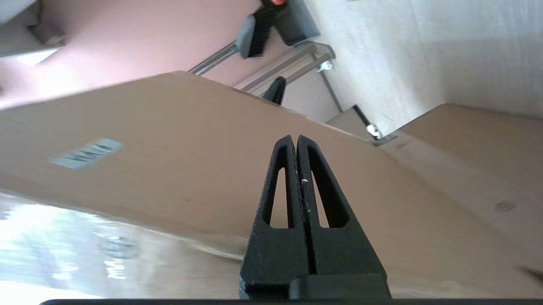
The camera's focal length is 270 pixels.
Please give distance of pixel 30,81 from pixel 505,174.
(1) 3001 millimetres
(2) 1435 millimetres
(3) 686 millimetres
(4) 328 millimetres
2
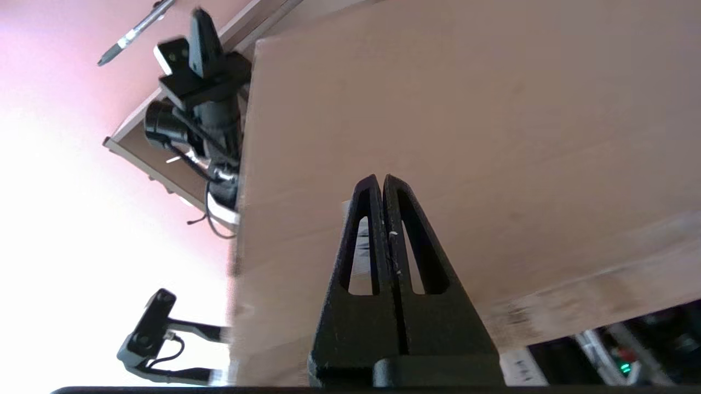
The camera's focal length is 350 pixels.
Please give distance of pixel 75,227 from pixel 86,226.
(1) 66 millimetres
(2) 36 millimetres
2
